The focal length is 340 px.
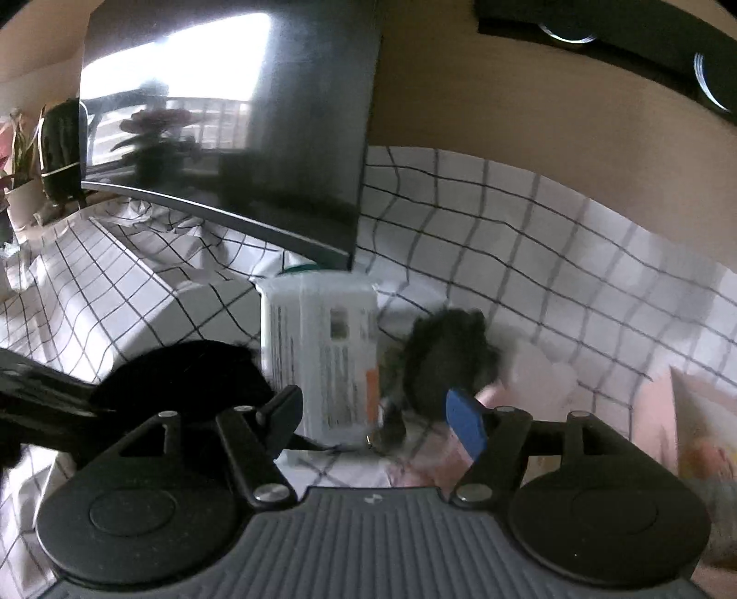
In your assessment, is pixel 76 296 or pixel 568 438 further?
pixel 76 296

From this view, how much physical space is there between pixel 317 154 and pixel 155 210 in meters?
0.358

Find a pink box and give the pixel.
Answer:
(691, 429)

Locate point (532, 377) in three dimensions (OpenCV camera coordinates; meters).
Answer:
(0.134, 0.054, 0.269)

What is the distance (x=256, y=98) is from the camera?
255mm

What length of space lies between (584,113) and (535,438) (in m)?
0.317

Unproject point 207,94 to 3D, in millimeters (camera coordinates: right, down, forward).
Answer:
(-170, -225, 276)

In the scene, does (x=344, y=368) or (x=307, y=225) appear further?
(x=307, y=225)

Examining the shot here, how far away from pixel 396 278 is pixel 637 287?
10.02 inches

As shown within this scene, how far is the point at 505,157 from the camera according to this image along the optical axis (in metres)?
0.299

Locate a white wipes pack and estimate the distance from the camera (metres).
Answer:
(323, 360), 0.225 metres

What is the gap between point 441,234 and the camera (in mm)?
336

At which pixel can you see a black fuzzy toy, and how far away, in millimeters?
[452, 355], 246 millimeters

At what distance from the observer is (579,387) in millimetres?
297

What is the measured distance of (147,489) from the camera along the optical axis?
5.0cm

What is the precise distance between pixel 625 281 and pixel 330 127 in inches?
12.16

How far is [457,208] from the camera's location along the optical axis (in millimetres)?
340

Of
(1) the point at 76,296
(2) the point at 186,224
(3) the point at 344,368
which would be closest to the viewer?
(3) the point at 344,368

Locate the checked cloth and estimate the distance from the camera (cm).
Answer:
(530,258), 32.4 cm

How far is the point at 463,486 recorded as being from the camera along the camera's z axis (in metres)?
0.059

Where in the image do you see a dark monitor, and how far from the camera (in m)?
[231,129], 0.285 m

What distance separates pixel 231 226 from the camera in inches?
13.18
